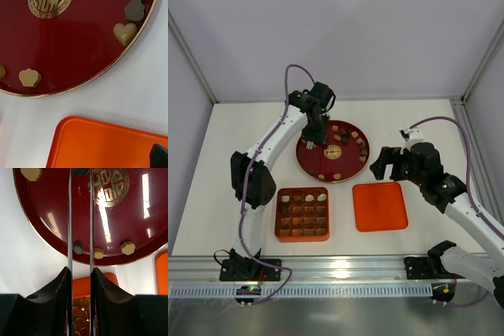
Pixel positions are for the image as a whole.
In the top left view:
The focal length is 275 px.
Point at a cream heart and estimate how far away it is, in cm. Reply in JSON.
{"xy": [125, 33], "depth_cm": 32.5}
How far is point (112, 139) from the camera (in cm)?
32.5
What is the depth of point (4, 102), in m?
0.39
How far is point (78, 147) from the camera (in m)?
0.34
